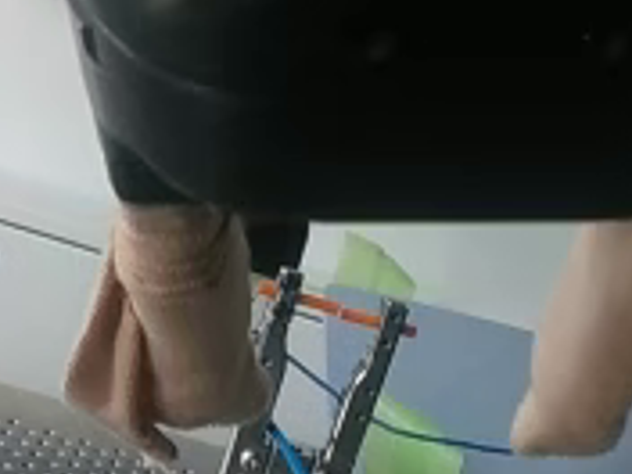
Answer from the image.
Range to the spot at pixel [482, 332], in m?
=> About 1.162 meters from the camera.
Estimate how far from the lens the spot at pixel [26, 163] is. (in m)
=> It's about 1.299 meters away.
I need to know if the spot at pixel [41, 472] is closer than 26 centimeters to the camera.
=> no
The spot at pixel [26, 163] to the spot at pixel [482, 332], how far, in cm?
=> The distance is about 56.8 centimeters.
